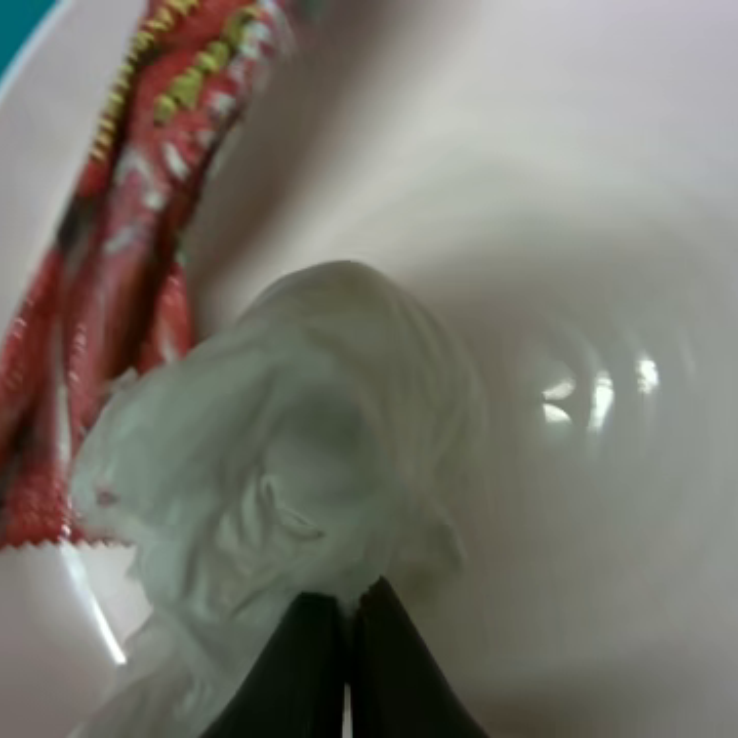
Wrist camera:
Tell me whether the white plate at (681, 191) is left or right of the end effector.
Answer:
right
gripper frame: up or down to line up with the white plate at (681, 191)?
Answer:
up
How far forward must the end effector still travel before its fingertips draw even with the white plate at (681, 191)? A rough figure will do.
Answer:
approx. 4cm
